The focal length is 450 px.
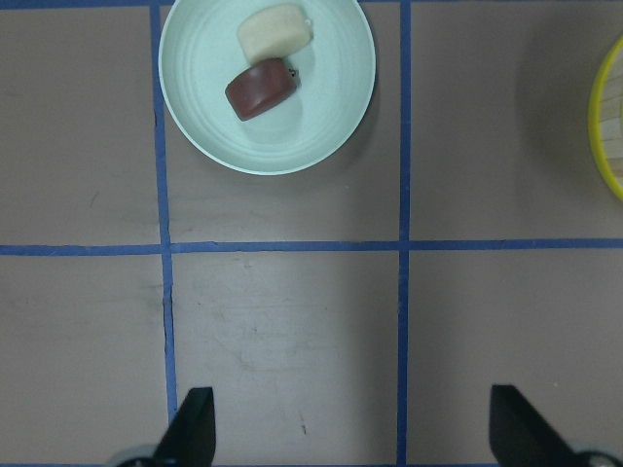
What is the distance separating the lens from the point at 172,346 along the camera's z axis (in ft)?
1.534

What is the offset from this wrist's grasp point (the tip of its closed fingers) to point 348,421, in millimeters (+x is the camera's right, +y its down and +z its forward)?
(23, 141, 314)

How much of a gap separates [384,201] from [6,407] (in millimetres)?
454

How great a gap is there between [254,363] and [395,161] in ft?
0.829

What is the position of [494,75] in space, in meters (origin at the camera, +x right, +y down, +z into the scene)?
(0.173, -0.153, 0.437)

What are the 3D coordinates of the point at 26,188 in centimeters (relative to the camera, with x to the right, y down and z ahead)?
(-29.1, -4.5, 45.2)

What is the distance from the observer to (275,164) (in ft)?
1.428

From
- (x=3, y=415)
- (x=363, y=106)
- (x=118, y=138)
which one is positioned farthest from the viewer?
(x=3, y=415)

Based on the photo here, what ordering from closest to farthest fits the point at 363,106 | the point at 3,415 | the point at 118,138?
the point at 363,106 < the point at 118,138 < the point at 3,415

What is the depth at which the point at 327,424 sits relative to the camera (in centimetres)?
47.5

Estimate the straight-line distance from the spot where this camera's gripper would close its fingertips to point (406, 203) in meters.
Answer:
0.313

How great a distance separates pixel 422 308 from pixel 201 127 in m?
0.286

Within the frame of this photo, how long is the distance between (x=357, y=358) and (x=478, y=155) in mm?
239

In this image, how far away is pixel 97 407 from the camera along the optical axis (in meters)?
0.475

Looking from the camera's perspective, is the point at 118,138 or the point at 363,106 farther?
the point at 118,138

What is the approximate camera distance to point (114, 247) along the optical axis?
45.7 centimetres

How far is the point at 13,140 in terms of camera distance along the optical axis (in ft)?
1.467

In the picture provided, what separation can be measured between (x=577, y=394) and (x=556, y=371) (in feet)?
0.115

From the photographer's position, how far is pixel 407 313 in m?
0.462

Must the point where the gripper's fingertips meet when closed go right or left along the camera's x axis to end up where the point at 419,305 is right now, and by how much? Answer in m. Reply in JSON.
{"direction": "right", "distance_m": 0.094}

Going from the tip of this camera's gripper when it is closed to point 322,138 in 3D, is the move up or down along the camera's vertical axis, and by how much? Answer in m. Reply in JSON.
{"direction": "up", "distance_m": 0.150}

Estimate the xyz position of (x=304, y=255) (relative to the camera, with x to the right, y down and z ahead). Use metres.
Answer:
(-0.012, 0.023, 0.457)

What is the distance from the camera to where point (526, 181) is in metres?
0.447

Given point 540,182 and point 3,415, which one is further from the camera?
point 3,415

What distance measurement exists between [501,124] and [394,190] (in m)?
0.122

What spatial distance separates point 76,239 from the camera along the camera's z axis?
0.457 m
